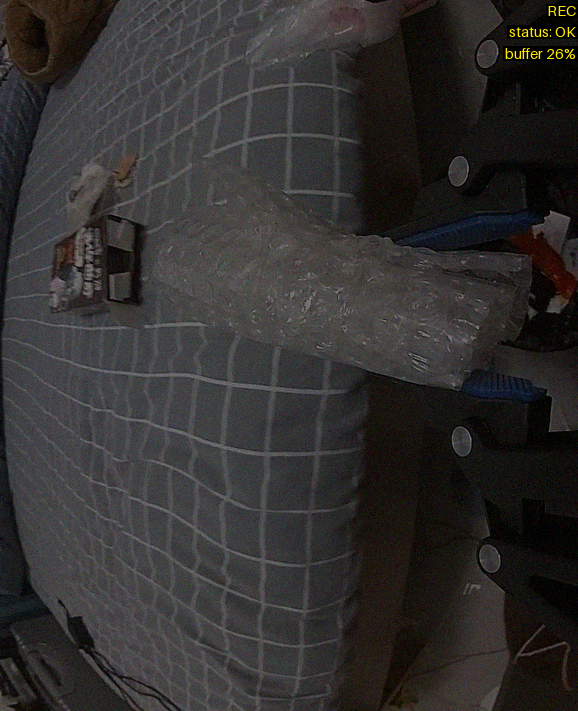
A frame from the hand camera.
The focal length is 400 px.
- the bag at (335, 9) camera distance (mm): 115
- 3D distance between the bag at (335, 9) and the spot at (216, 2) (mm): 355
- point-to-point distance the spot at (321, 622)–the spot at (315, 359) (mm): 233
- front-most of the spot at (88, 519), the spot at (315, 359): spot at (315, 359)
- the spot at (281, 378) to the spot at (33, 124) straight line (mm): 1044
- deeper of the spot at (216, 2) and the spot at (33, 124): spot at (33, 124)
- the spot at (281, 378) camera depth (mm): 277
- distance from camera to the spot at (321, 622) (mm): 288
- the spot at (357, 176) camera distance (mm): 279
